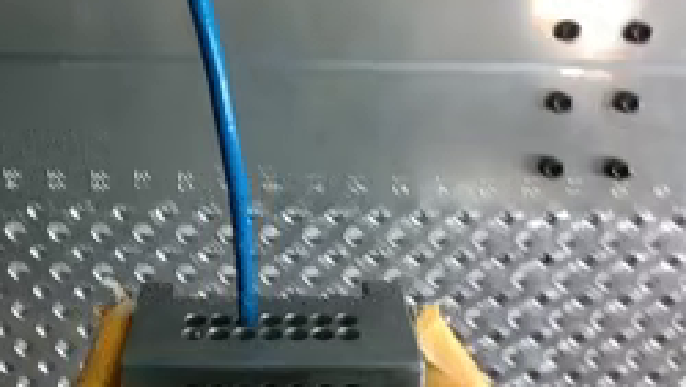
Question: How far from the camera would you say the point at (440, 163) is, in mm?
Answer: approx. 385 mm

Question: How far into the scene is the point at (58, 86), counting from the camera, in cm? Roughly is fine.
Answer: approx. 36 cm

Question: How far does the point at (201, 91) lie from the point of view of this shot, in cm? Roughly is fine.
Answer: approx. 37 cm

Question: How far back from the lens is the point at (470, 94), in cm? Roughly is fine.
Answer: approx. 38 cm

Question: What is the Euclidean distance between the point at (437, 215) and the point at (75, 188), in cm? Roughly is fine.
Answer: approx. 17 cm

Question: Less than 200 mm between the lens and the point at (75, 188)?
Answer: no

